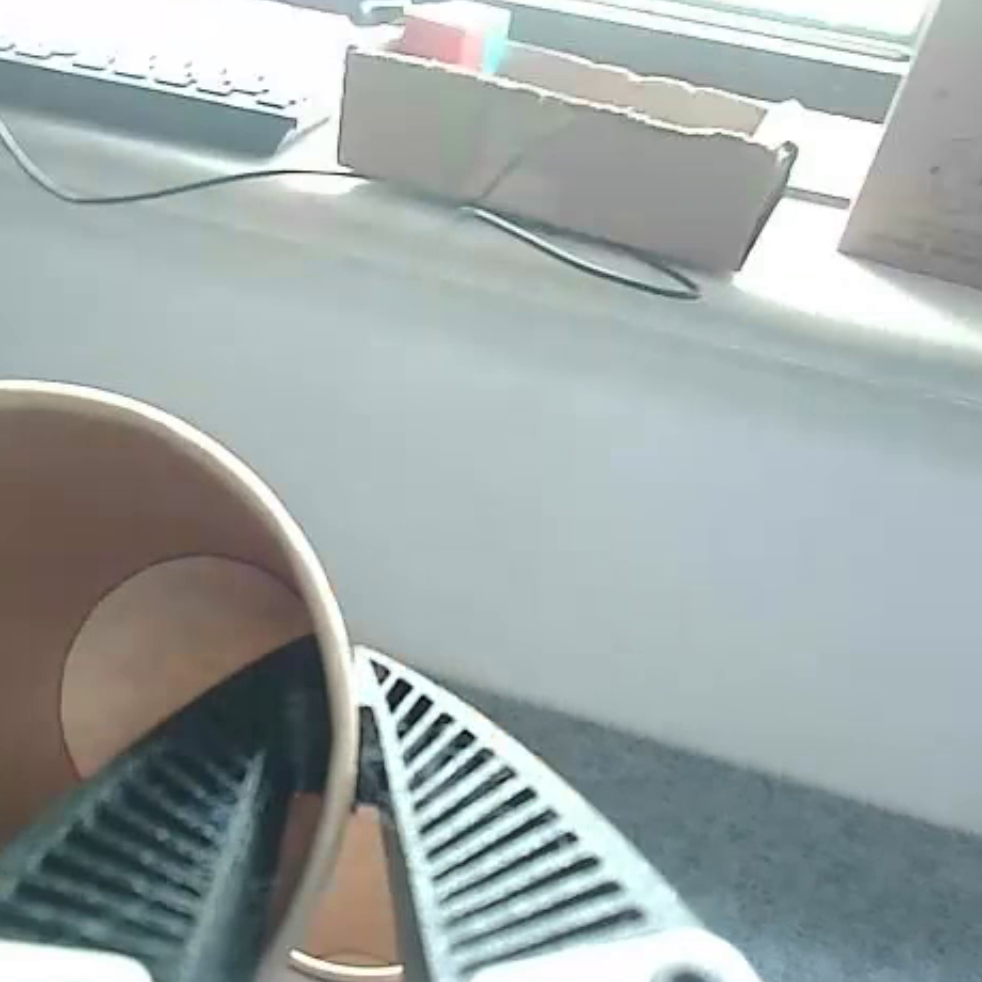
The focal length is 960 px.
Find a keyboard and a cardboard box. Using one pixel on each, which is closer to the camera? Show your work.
Keyboard: at (127, 54), depth ~ 46.8 cm
Cardboard box: at (662, 167), depth ~ 37.5 cm
Comparison: 37.5 < 46.8
Answer: cardboard box
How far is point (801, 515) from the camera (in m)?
0.46
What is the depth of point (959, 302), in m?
0.41
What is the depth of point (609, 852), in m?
0.09
